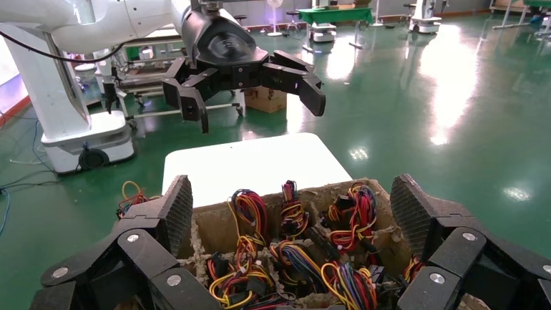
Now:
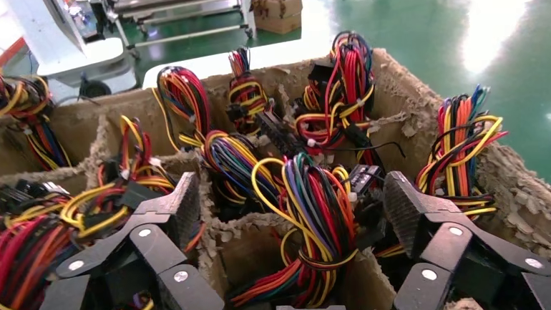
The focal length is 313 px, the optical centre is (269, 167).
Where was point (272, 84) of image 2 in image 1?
[306, 200]
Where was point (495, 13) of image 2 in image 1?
[449, 104]
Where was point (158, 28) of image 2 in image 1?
[153, 100]
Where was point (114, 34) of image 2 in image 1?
[118, 108]
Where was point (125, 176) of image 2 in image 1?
[242, 271]
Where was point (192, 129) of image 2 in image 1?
[251, 230]
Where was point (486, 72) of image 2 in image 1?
[447, 156]
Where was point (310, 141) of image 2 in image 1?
[339, 246]
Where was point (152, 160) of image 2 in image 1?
[257, 261]
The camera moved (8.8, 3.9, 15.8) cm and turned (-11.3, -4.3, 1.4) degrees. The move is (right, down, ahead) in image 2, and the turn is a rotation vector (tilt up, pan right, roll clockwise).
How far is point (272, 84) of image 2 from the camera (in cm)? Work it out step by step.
Match in image 1: (306, 200)
Lens distortion: small
With the camera's turn undone = (306, 200) rotated by (11.3, 4.3, -1.4) degrees = (330, 137)
Disparity in x = 330 - 272 = 58 px
Pixels from centre = 330 - 269 = 61 px
Depth = (focal length · move right - pixels from centre · move ahead) / disparity = (313 · 8.8 - 61 · 15.8) / 58 = (2754.4 - 963.8) / 58 = 1790.6 / 58 = 30.9 cm
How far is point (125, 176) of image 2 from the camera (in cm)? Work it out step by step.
Match in image 1: (242, 271)
Lens distortion: small
With the camera's turn undone = (242, 271) rotated by (11.3, 4.3, -1.4) degrees = (268, 206)
Disparity in x = 268 - 125 = 143 px
Pixels from centre = 268 - 269 = -1 px
Depth = (focal length · move right - pixels from centre · move ahead) / disparity = (313 · 8.8 - (-1) · 15.8) / 143 = (2754.4 - (-15.8)) / 143 = 2770.2 / 143 = 19.4 cm
